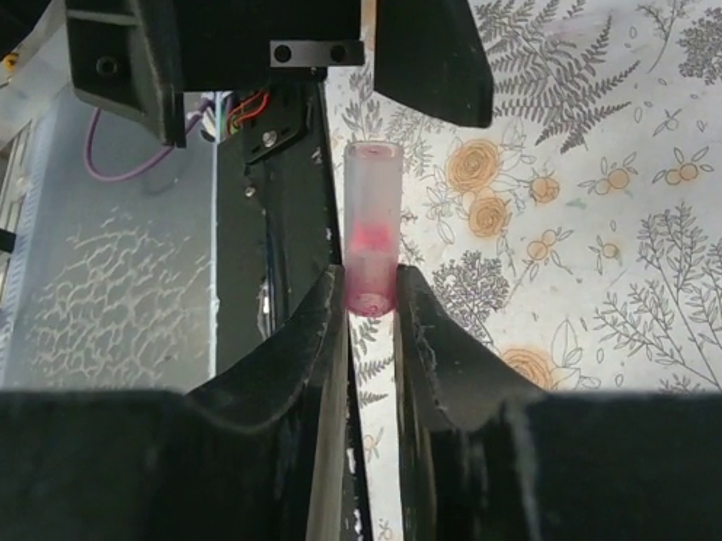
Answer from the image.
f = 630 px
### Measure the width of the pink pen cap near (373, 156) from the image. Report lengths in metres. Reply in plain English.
The pink pen cap near (373, 156) measures 0.011 metres across.

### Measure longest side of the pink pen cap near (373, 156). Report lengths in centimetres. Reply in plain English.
Based on the photo, the length of the pink pen cap near (373, 156) is estimated at 3.9 centimetres.

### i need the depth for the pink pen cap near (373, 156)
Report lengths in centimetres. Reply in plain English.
Seen from the camera, the pink pen cap near (373, 156) lies at a depth of 13.0 centimetres.

